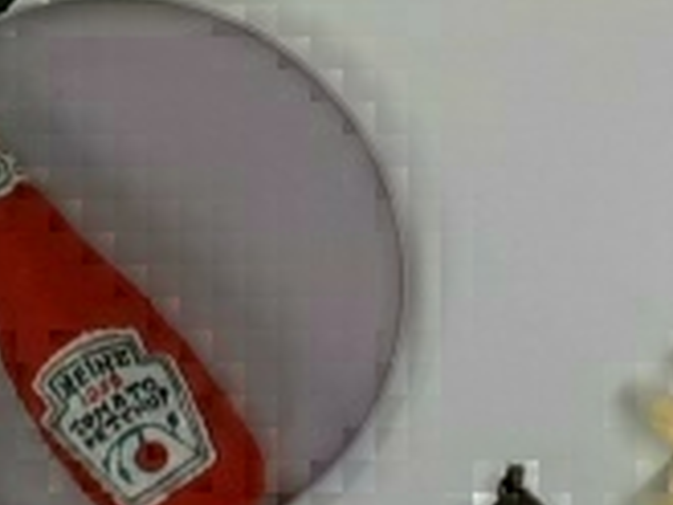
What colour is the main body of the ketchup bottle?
The body of the ketchup bottle is red.
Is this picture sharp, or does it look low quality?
Blurry and blocky, low quality.
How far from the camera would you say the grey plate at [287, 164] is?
Looking through the camera, the grey plate at [287, 164] is about 58.1 centimeters away.
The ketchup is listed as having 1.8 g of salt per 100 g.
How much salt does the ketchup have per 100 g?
The ketchup has 1.8 g of salt per 100 g.
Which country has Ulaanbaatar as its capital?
Ulaanbaatar is the capital of Mongolia.
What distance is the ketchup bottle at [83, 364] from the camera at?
The camera sees the ketchup bottle at [83, 364] at a depth of 52.9 centimeters.
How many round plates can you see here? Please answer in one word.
One
